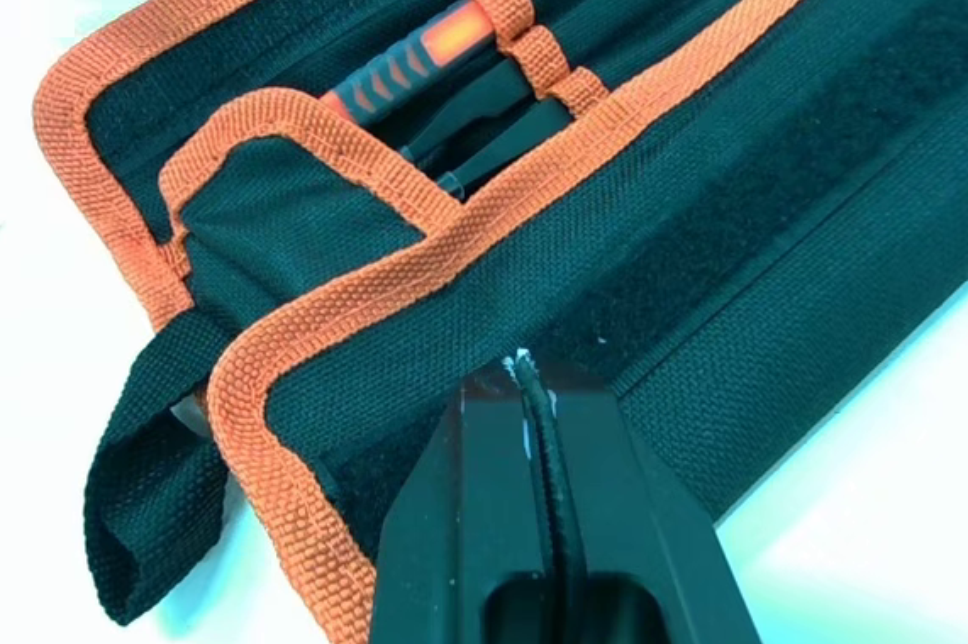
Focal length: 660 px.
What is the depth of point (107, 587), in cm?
10.4
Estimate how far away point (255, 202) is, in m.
0.130
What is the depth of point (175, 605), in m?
0.104
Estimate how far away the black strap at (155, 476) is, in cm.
11.0
